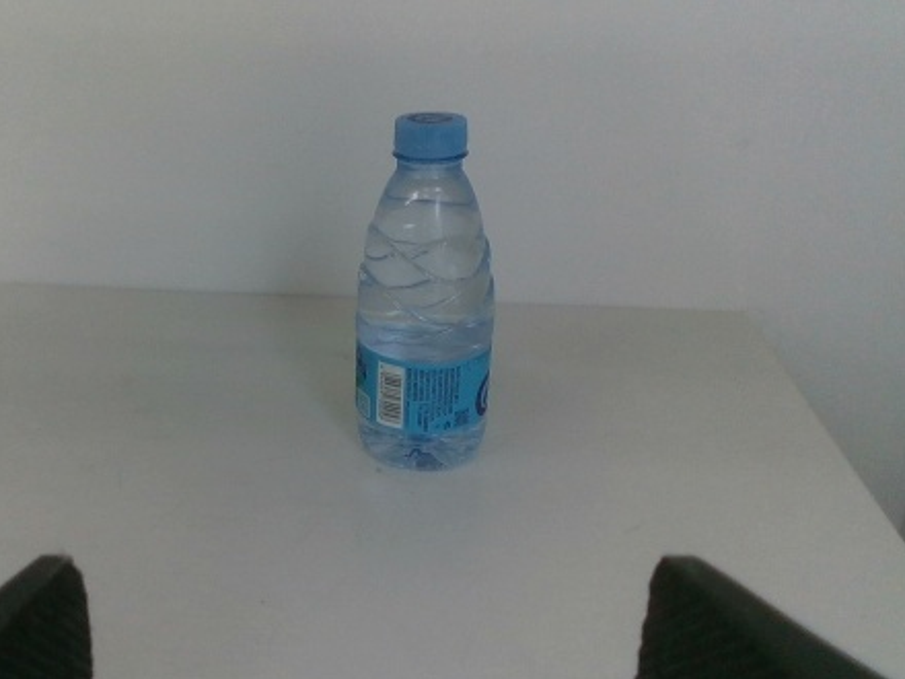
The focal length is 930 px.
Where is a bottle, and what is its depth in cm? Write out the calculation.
Pixel: (424, 276)
Edge pixels: (424, 114), (424, 468)
Size in pixels = 468 - 114 = 354 px
Actual size ≈ 16.3 cm
Distance from the camera = focal length × actual size / size in pixels = 930 × 16.3 / 354 = 42.8 cm
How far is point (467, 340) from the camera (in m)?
0.422
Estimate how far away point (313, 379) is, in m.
0.542
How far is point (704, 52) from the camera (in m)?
0.554
